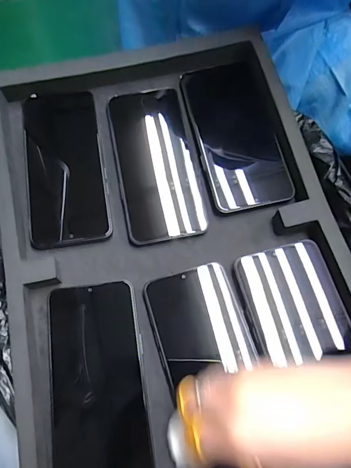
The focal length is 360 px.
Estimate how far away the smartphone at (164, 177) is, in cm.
36.6
